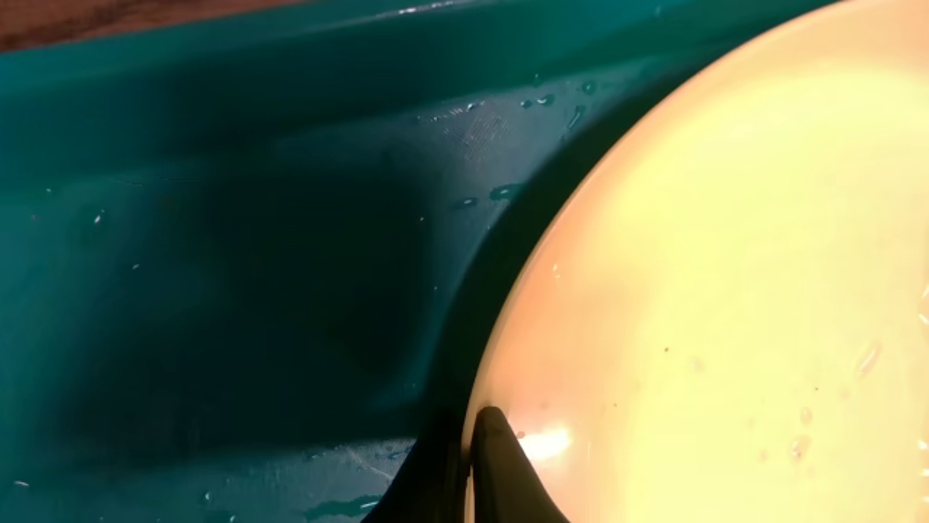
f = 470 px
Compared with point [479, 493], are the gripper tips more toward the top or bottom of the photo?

The gripper tips are closer to the top edge than point [479, 493].

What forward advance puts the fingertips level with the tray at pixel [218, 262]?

Only counting the approach direction, the tray at pixel [218, 262] is forward of the fingertip plane by 0.6 centimeters.

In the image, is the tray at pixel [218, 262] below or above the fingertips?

The tray at pixel [218, 262] appears above the fingertips in the image.

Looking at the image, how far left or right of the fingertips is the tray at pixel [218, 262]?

The lateral move that lines the hand up with the tray at pixel [218, 262] is 4.4 centimeters left.

